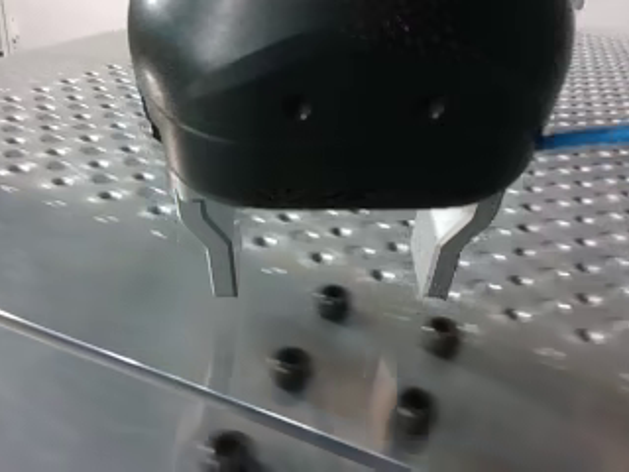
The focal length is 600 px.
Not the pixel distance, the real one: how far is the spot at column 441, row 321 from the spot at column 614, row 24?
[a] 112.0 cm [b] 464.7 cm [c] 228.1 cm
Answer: [a] 112.0 cm
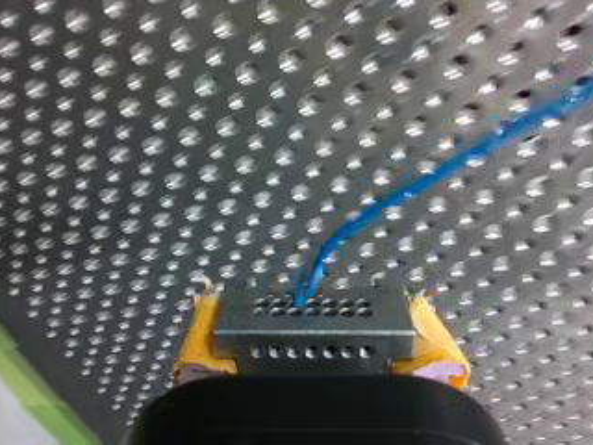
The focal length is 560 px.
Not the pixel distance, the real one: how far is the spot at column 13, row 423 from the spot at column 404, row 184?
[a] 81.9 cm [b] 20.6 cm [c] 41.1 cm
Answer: [c] 41.1 cm
